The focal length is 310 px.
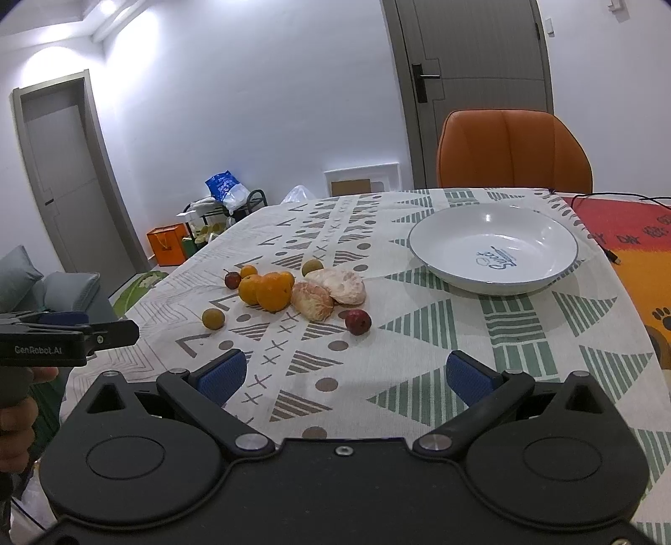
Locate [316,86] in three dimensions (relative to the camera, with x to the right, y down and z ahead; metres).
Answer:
(-0.162, -1.118, 1.596)

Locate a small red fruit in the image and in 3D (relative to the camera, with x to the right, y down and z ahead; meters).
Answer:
(359,321), at (0.014, 0.042, 0.289)

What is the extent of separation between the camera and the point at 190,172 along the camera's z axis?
2.10 metres

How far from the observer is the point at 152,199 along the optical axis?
233.0 cm

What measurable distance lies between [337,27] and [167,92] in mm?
1350

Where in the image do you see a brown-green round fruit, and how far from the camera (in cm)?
(213, 317), 33.9 cm

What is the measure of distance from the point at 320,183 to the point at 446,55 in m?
1.11

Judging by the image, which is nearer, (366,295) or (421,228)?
(366,295)

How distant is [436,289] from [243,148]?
77.70 inches

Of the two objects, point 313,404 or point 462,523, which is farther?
point 313,404

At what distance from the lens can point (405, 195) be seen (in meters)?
0.61

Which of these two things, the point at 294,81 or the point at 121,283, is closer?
the point at 294,81

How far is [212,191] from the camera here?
73.93 inches

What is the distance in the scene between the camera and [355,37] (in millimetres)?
1381

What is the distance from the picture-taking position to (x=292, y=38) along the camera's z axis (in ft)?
4.75

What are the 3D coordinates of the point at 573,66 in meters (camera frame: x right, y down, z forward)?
(1.067, -0.976, 0.901)

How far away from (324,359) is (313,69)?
1.81 meters

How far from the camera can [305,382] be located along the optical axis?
25.3 centimetres

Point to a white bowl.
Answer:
(431,260)

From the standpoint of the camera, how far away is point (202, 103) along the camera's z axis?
178.8 cm
